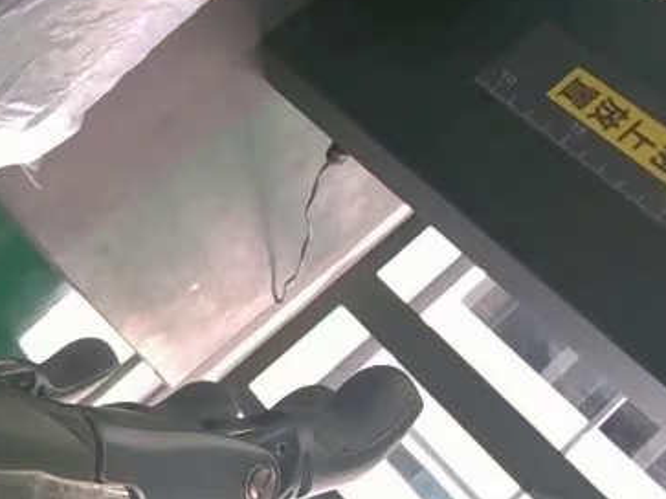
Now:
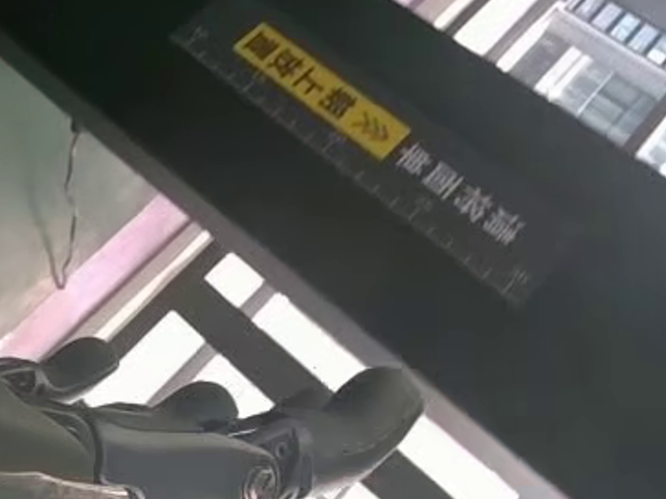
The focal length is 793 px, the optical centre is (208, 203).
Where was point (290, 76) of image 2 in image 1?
[615, 128]
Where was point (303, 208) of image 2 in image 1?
[638, 283]
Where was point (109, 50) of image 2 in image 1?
[407, 93]
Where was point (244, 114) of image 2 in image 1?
[564, 171]
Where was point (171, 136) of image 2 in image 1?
[481, 192]
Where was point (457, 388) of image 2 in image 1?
out of view
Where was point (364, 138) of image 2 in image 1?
out of view
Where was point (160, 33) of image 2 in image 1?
[463, 76]
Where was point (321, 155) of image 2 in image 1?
[657, 222]
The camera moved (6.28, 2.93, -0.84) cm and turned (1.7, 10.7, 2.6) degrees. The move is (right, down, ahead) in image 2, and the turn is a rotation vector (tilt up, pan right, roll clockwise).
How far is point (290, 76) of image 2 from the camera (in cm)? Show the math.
Match in image 1: (615, 128)
Lens distortion: small
With the camera's turn undone = (615, 128) rotated by (-1.7, -10.7, -2.6) degrees = (439, 142)
Parallax in x = 439 - 290 = 149 px
Pixels from centre = 439 - 208 = 231 px
Depth = (focal length · move right - pixels from centre · move ahead) / parallax = (793 · 6.28 - 231 · (-0.84)) / 149 = (4980.04 - (-194.04)) / 149 = 5174.08 / 149 = 34.7 cm
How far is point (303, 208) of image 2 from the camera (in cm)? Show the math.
Match in image 1: (638, 283)
Lens distortion: small
With the camera's turn undone = (638, 283) rotated by (-1.7, -10.7, -2.6) degrees = (466, 285)
Parallax in x = 466 - 303 = 163 px
Pixels from centre = 466 - 208 = 258 px
Depth = (focal length · move right - pixels from centre · move ahead) / parallax = (793 · 6.28 - 258 · (-0.84)) / 163 = (4980.04 - (-216.72)) / 163 = 5196.76 / 163 = 31.9 cm
